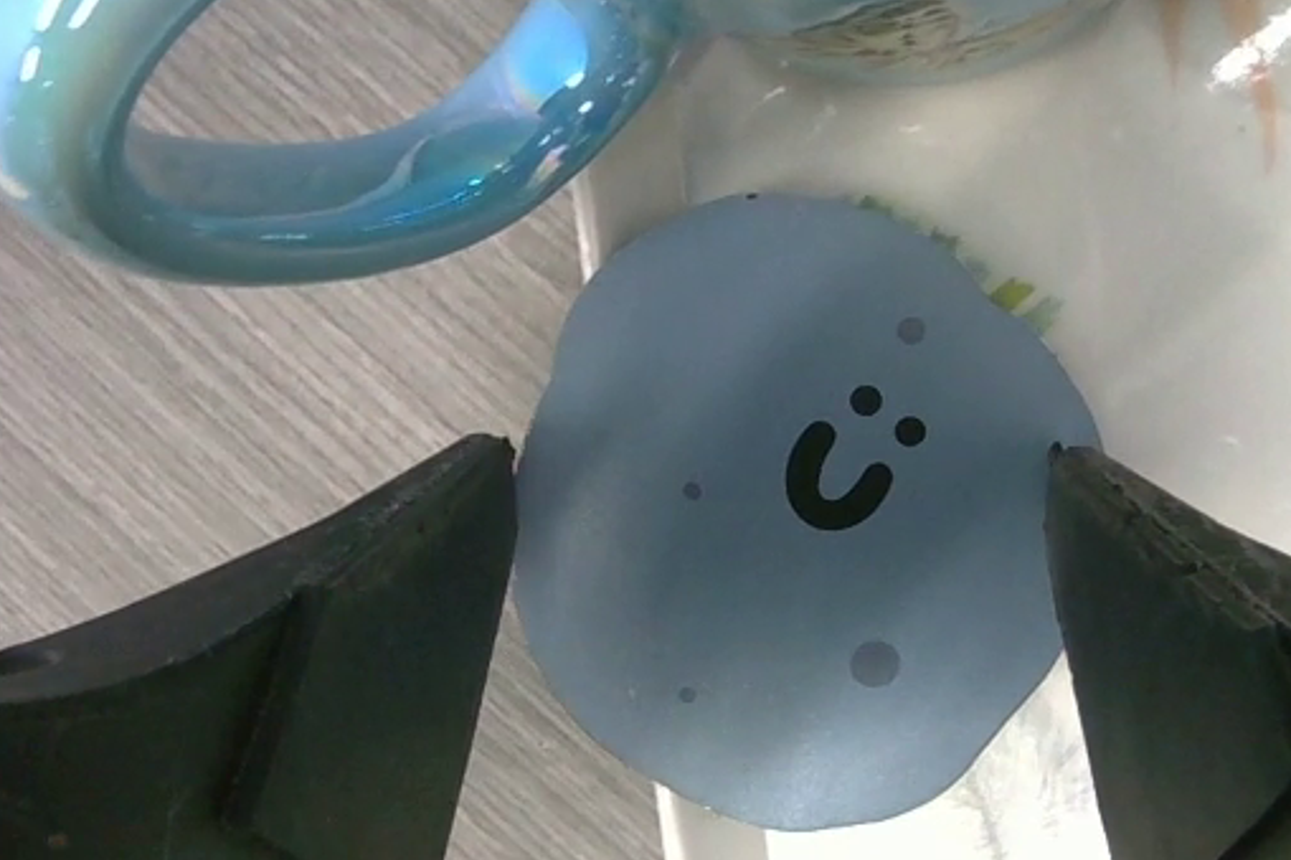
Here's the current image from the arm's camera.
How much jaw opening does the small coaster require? 6.9 cm
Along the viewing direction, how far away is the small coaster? 14.1 cm
